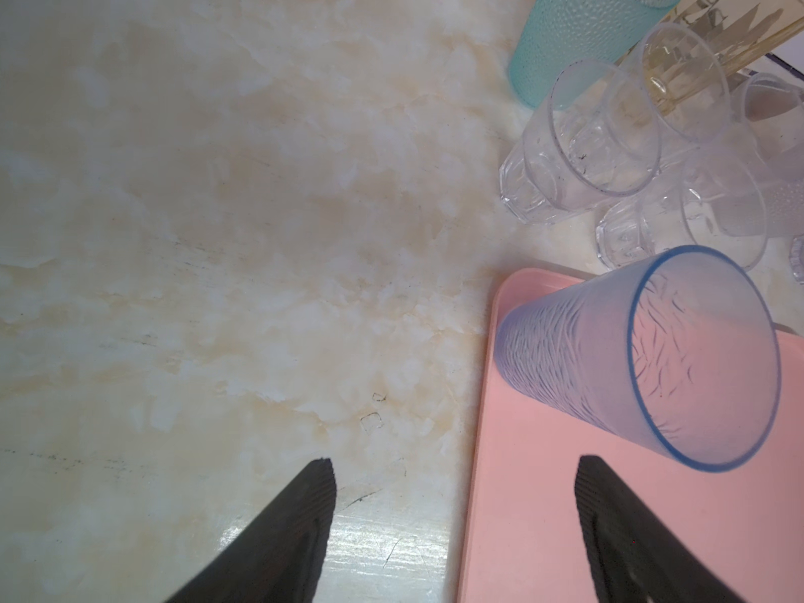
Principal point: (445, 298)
Q1. How would the fingertips need to move, in m along the camera axes x right, y down, z forward, to reach the frosted tumbler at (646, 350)? Give x, y, z.
A1. (0.118, -0.015, 0.110)

